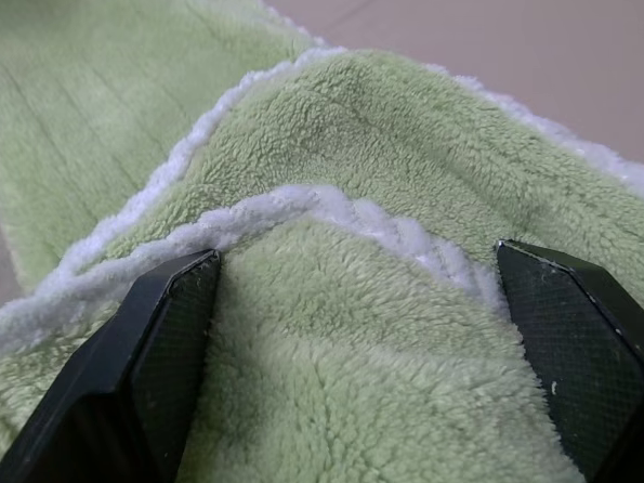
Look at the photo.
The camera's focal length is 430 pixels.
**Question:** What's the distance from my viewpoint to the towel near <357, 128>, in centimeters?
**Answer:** 11.4 centimeters

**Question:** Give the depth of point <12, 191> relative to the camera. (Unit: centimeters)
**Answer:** 12.0 centimeters

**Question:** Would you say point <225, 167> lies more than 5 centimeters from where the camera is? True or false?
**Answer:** true

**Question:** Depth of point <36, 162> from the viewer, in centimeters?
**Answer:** 12.5 centimeters

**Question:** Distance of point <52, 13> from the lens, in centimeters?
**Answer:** 17.1 centimeters

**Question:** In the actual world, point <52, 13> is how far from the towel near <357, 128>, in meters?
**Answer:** 0.147 meters

